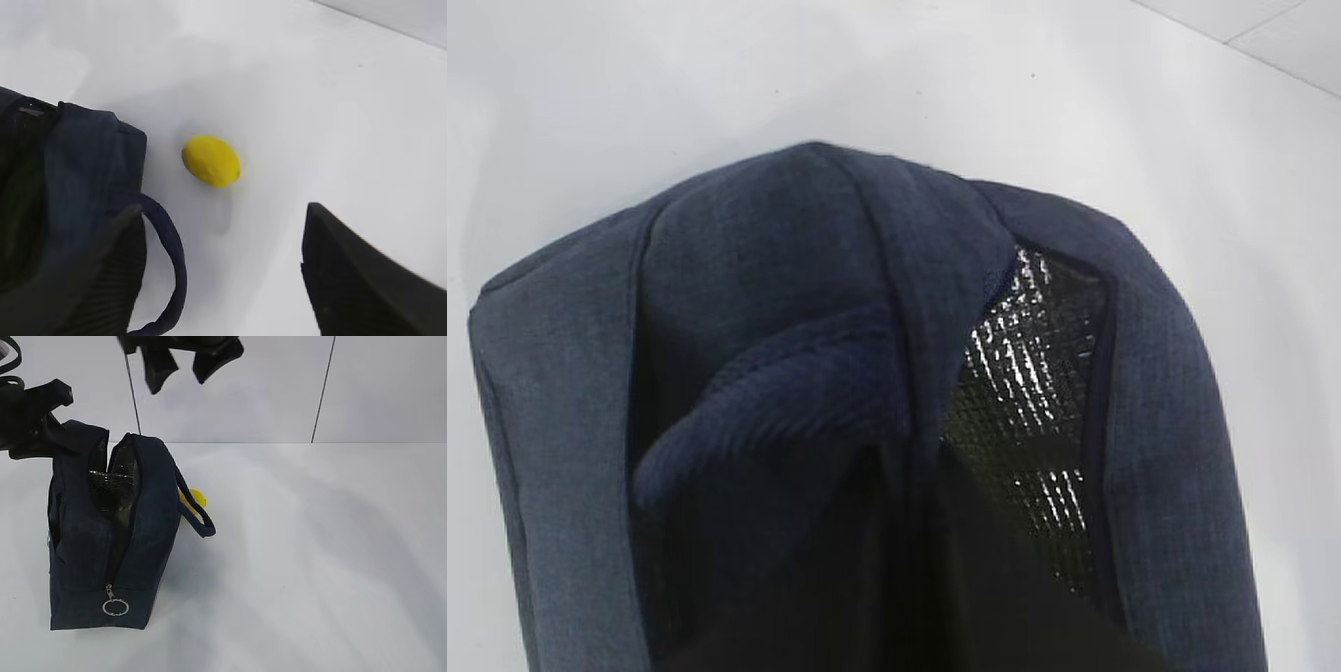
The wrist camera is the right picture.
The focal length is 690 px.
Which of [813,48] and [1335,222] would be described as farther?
[1335,222]

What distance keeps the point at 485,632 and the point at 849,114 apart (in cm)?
26.5

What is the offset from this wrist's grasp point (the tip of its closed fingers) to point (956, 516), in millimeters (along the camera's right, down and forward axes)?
(6, -5, -29)

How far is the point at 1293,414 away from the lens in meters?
0.493

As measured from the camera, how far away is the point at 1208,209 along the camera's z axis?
1.577ft

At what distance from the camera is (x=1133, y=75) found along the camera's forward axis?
0.461 m

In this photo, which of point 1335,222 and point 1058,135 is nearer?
point 1058,135

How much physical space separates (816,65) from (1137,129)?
0.749 feet

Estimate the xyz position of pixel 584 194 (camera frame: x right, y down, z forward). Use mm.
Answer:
(-125, -48, 279)

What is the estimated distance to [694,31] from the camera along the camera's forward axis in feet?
1.022

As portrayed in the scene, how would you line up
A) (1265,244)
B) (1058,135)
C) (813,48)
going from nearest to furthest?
(813,48)
(1058,135)
(1265,244)

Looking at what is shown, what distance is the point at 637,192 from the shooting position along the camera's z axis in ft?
0.948

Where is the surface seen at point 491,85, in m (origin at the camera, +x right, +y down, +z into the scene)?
(-0.156, -0.088, 0.268)

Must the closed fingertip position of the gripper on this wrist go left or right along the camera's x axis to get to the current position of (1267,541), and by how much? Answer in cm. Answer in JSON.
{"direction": "right", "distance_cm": 24.5}

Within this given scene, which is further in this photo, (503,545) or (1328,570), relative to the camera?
(1328,570)

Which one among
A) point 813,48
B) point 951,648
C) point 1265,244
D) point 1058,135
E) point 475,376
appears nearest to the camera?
point 951,648

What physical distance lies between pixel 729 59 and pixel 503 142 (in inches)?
4.06

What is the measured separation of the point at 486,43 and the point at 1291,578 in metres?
0.547

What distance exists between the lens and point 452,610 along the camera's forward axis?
0.780 ft

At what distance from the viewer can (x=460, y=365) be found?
0.817ft

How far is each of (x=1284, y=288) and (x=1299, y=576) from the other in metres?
0.201

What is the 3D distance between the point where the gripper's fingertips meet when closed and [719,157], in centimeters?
22.9

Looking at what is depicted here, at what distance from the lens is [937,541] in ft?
0.283

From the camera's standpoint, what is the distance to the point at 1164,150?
18.33 inches

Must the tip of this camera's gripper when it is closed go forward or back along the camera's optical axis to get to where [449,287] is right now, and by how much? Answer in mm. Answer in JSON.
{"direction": "forward", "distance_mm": 130}

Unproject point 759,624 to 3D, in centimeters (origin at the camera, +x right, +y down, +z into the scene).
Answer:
(-1.3, 3.1, 6.9)

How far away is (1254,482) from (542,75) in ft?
1.541
